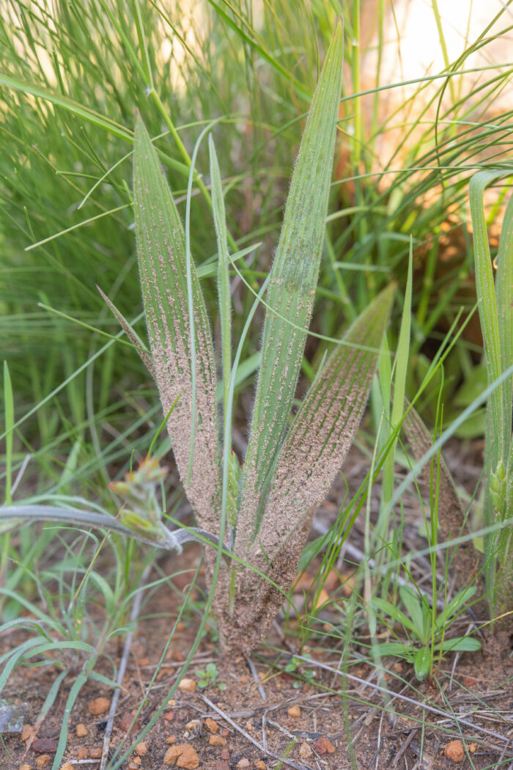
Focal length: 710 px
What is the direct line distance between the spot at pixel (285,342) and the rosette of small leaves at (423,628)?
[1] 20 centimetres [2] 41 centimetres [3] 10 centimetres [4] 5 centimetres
[3]
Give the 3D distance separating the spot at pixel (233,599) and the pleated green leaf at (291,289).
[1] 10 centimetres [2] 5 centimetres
[1]
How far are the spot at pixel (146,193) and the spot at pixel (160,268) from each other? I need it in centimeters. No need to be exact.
2 centimetres
